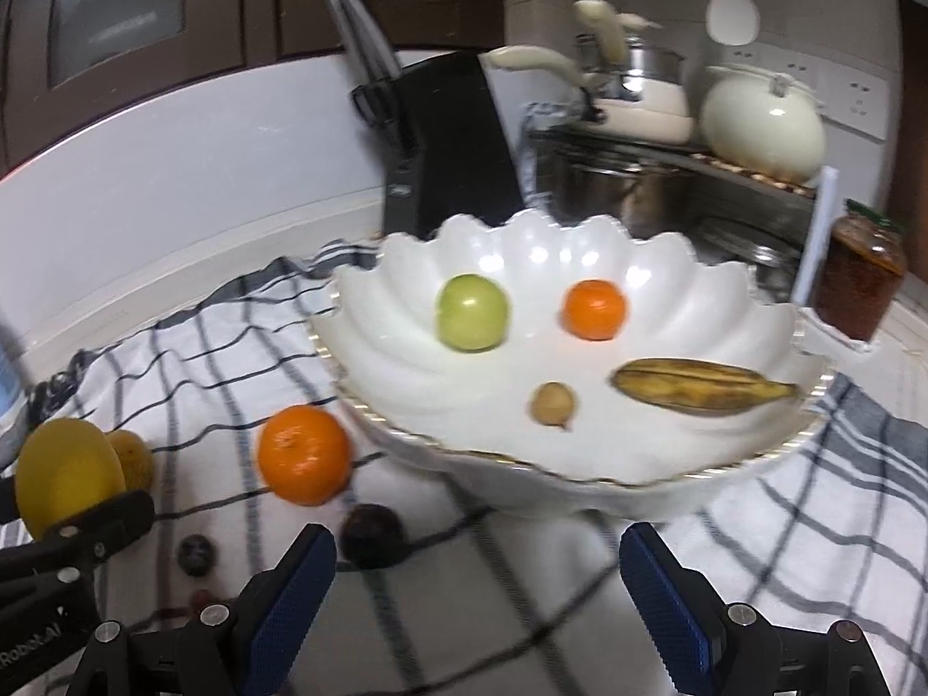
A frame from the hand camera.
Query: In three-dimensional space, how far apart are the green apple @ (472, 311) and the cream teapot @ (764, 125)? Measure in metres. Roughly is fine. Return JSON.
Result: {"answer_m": 0.39}
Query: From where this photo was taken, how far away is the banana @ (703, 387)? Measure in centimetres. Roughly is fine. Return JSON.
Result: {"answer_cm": 20}
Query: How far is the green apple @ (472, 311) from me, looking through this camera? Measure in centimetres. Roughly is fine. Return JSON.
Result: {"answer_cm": 25}
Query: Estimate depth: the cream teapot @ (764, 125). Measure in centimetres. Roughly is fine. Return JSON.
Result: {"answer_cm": 29}
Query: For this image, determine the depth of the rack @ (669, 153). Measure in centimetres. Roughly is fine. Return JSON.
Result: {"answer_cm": 38}
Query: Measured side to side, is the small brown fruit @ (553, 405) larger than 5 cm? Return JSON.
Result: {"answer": false}
